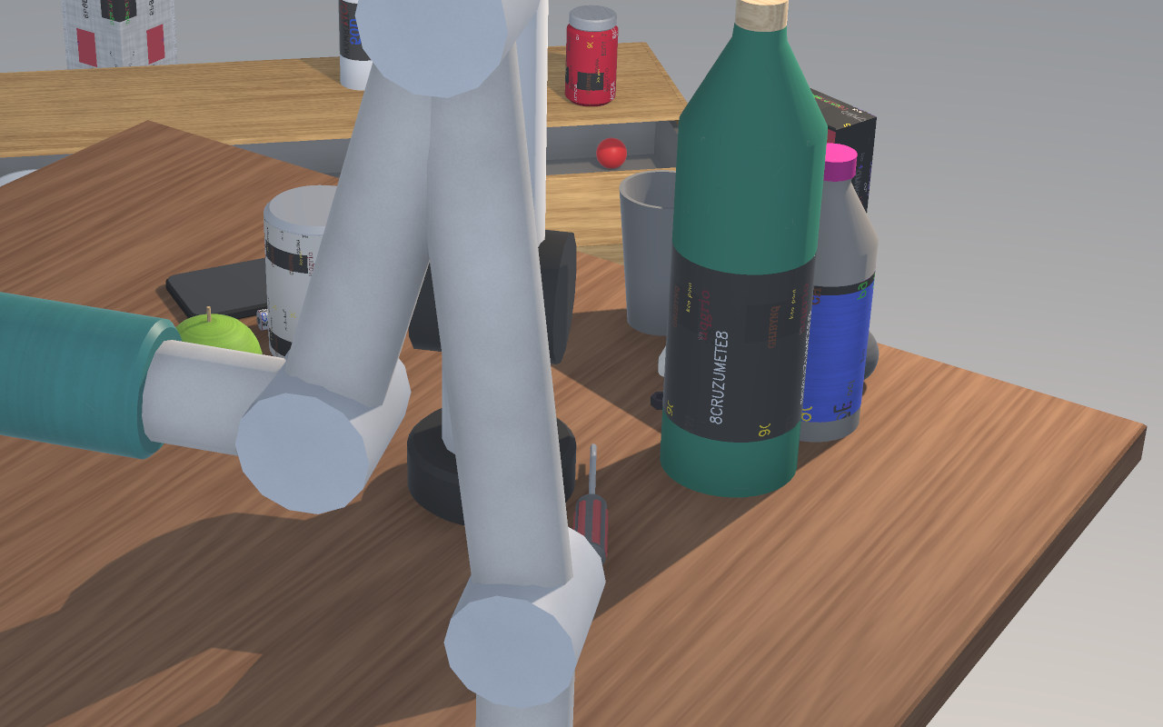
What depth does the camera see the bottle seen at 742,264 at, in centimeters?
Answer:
Approximately 128cm
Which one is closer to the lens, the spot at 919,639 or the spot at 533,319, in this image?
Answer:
The spot at 533,319
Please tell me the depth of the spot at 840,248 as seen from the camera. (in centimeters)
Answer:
Approximately 136cm
